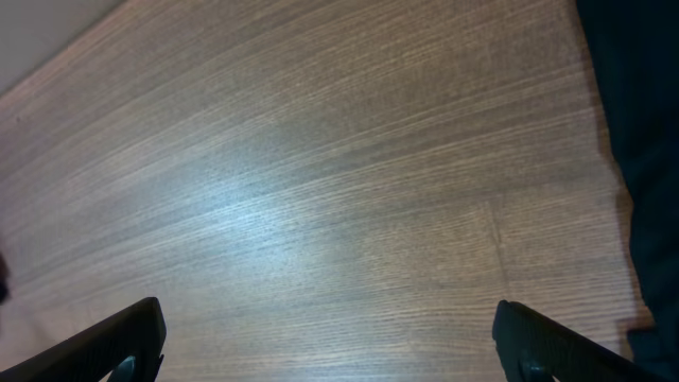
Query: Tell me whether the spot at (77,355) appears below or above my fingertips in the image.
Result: below
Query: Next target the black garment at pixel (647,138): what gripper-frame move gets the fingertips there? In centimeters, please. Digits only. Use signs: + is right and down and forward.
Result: (+17.7, -1.7, +11.9)
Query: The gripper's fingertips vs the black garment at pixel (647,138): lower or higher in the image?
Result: lower
